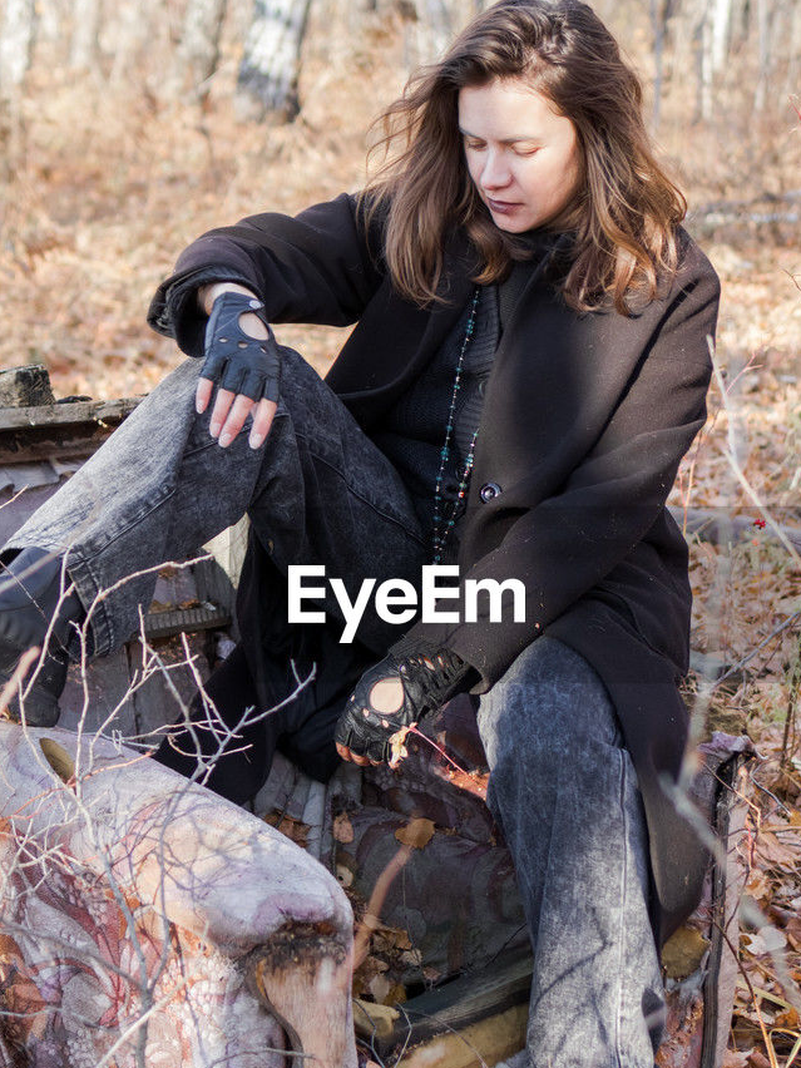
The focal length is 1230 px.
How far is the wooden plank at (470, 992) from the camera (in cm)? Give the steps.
Endpoints: (390, 1036), (533, 969)
Real span ≈ 29.9 cm
Span in pixels = √((533 - 390)² + (1036 - 969)²) = 158 px
Depth = focal length × real span / span in pixels = 1230 × 29.9 / 158 = 232.8 cm
